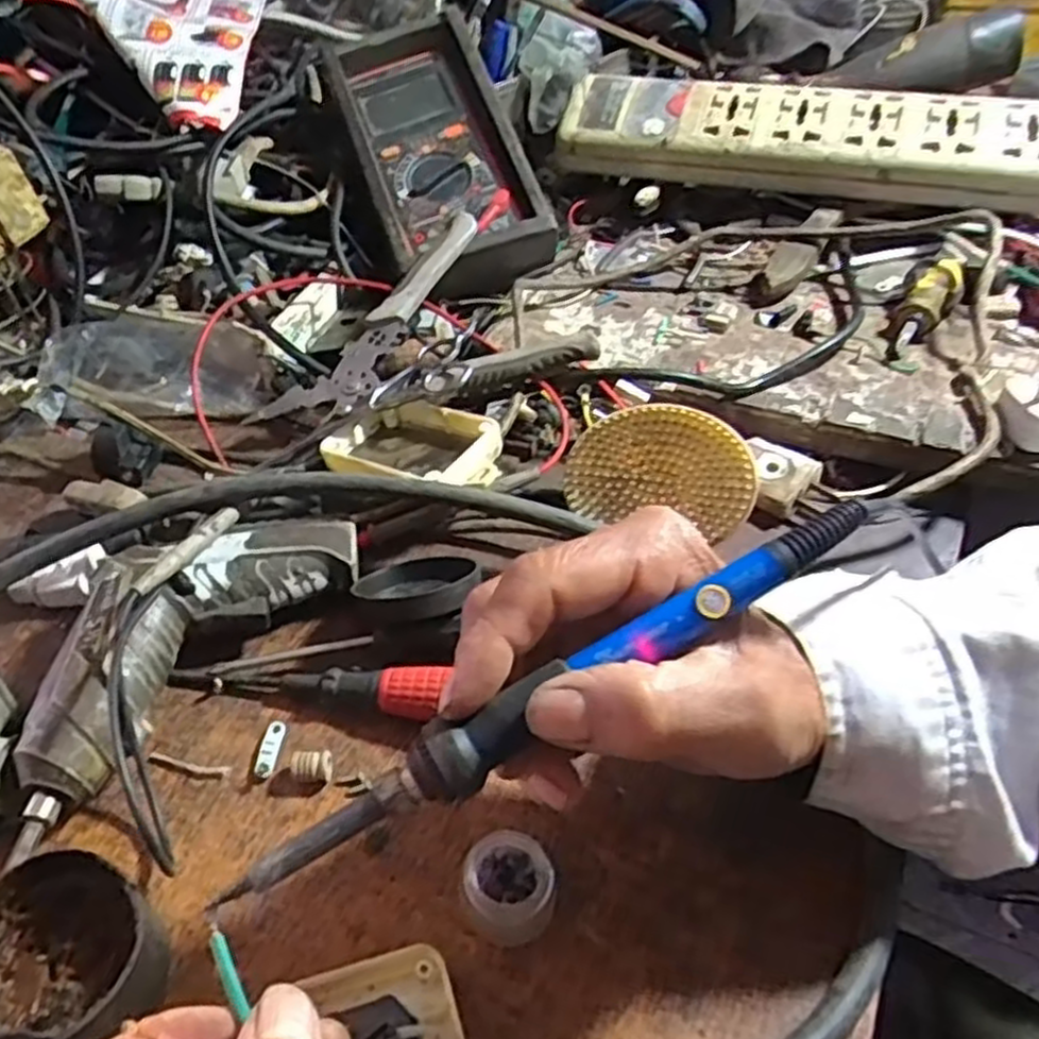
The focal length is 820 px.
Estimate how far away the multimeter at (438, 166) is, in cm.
58.6
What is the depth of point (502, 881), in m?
0.28
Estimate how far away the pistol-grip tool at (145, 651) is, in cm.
35.1
